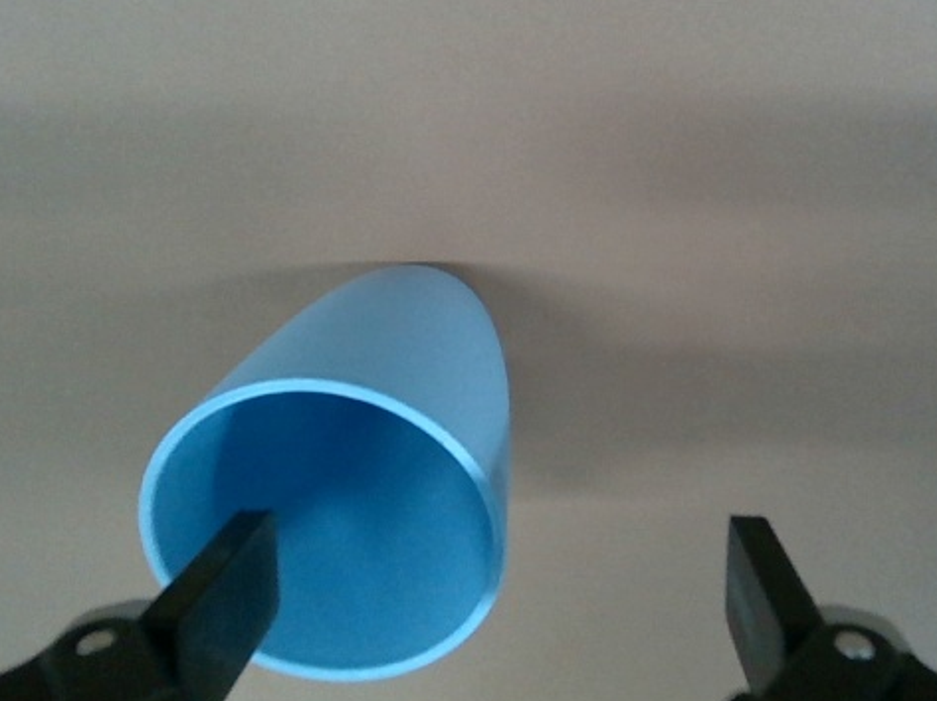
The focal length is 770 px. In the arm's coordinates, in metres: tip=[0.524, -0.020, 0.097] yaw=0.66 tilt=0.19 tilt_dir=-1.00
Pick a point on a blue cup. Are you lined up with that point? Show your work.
Blue cup: at (363, 424)
Where the gripper would land: (509, 533)
Error right in the picture ≈ -0.054 m
Error up in the picture ≈ -0.021 m, ignoring height (the point only appears above the landing spot because of the viewpoint)
Picture right, in the arm's axes = (cos(yaw), sin(yaw)) = (cos(0.66), sin(0.66)) = (0.790, 0.613)
Picture up, in the arm's axes = (-sin(yaw), cos(yaw)) = (-0.613, 0.790)
Move = error right × picture right + error up × picture up = -0.054 × (0.790, 0.613) + (-0.021) × (-0.613, 0.790) = (-0.030, -0.050) m
Target = tip + move = (0.524, -0.020) + (-0.030, -0.050) = (0.494, -0.070) m
Distance to move = √((-0.030)² + (-0.050)²) = 0.058 m
Lined up (within 0.02 m)? 0.058 ≥ 0.02, so no
